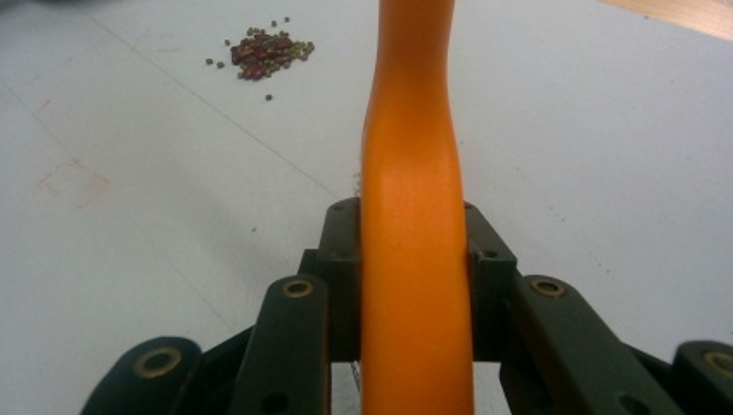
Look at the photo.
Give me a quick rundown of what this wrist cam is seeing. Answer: A black gripper is closed around a smooth orange object that looks like a handle, over a whitish surface. Further off, toward the upper left, there's a small pile of dark red and greenish bean-like pieces with a few strays around it.
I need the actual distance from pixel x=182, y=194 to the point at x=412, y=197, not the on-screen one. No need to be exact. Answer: About 8 inches
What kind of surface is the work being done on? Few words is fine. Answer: A flat, whitish surface with faint lines
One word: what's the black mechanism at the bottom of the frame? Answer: Gripper
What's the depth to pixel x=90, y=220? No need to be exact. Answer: About 9 inches
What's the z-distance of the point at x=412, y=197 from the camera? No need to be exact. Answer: About 3 inches
